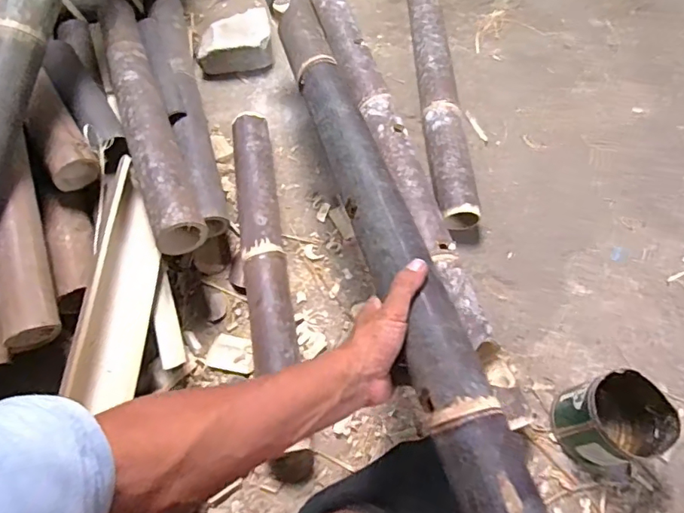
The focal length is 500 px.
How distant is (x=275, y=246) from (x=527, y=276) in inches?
16.32

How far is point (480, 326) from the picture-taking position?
2.340 feet

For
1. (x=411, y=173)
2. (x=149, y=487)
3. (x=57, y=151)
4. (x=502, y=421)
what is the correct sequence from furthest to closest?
1. (x=411, y=173)
2. (x=57, y=151)
3. (x=502, y=421)
4. (x=149, y=487)

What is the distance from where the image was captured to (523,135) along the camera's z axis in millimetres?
958

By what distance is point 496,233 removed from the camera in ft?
2.81

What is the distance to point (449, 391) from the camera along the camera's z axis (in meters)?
0.47

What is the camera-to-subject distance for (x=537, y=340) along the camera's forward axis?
78.5cm

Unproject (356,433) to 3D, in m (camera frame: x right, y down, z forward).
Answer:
(0.018, 0.231, 0.702)

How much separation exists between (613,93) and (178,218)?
92.1cm

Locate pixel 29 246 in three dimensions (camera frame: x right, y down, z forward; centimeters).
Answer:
(-38.0, -1.4, 59.5)

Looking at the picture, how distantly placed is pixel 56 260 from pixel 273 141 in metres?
0.41

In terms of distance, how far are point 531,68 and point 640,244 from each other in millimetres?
433

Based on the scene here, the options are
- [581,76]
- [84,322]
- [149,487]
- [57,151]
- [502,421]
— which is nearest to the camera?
[149,487]

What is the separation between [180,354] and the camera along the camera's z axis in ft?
2.18

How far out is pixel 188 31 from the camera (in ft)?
3.22

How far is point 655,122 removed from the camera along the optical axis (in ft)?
3.25

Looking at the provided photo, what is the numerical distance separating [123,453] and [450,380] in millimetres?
272

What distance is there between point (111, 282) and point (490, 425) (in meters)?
0.51

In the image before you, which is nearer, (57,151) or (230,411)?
(230,411)

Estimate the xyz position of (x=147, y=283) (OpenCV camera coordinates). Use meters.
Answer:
(-0.283, 0.036, 0.722)

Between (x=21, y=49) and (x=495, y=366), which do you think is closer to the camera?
(x=21, y=49)

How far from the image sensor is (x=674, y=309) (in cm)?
82.7

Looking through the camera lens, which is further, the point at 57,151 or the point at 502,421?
the point at 57,151
